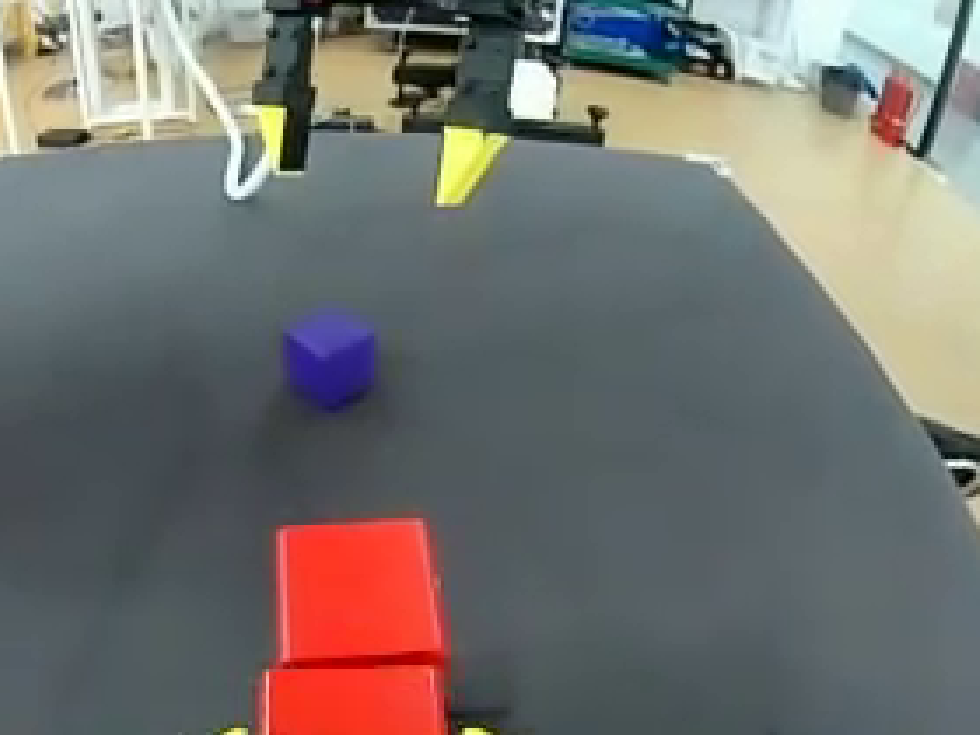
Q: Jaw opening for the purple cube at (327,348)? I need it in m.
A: I'd put it at 0.041 m.
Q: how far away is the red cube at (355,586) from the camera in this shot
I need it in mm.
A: 133 mm from the camera.
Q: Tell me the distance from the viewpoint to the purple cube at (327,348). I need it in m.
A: Its depth is about 0.325 m.
